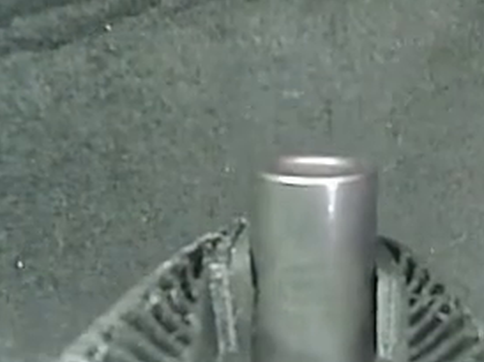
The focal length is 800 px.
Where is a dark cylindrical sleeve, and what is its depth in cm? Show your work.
Position in the image: (315, 242)
Opposite edges: (257, 288), (375, 288)
Apparent span = 375 - 257 = 118 px
True span ≈ 1.8 cm
Distance from the camera = focal length · true span / apparent span = 800 · 1.8 / 118 = 12.2 cm
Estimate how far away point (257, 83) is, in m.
0.189
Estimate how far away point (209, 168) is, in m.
0.193
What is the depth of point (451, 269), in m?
0.194
